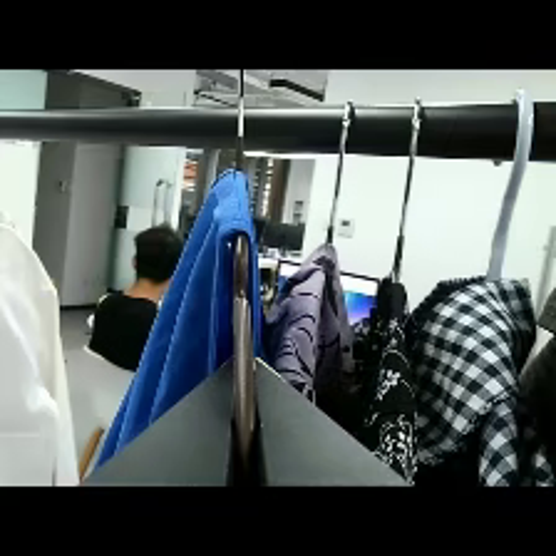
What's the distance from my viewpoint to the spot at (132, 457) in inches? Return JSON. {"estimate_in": 4.5}
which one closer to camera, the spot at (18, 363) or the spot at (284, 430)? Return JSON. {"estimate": "spot at (284, 430)"}
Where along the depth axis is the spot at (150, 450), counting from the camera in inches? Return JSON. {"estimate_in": 4.5}
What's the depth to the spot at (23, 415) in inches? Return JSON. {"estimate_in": 31.8}
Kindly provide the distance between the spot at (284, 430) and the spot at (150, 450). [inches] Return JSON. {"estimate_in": 1.1}
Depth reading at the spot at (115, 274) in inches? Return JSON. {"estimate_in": 237.0}
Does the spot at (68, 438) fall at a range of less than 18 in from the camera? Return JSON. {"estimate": false}
